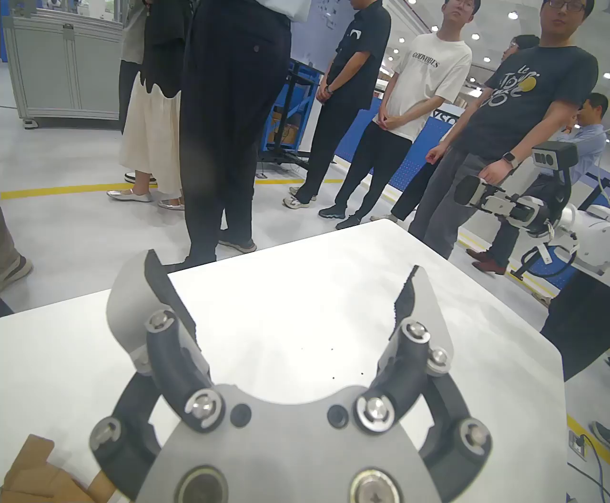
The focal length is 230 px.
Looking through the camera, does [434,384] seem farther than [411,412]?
No

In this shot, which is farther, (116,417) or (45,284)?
(45,284)

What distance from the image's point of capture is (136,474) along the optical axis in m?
0.055

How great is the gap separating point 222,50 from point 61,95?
2403 millimetres

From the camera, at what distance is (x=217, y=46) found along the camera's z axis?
0.660m

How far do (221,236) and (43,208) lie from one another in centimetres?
97.1

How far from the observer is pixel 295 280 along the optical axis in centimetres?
41.0

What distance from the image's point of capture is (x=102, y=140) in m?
2.003

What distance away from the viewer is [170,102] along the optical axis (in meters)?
0.999

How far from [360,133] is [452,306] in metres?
3.598

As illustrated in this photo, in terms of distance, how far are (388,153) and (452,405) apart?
187.1 cm

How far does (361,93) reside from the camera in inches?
59.31

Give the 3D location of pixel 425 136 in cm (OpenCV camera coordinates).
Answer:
(165.4, -146.9, 273.0)

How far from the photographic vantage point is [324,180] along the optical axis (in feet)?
9.701

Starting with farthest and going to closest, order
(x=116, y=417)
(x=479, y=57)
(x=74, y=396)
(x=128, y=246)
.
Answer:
(x=479, y=57) → (x=128, y=246) → (x=74, y=396) → (x=116, y=417)

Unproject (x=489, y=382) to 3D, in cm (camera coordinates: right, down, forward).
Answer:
(34.6, 22.1, 37.3)

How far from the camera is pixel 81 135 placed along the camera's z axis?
199.7cm

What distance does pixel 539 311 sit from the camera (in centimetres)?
191.3

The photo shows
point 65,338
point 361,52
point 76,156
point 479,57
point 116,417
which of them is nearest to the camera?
point 116,417

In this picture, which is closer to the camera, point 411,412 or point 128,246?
point 411,412

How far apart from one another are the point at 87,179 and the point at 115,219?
53.0 cm

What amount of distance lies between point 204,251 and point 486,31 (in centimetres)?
570.4

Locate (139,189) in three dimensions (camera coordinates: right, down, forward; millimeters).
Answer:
(-968, -418, 1416)
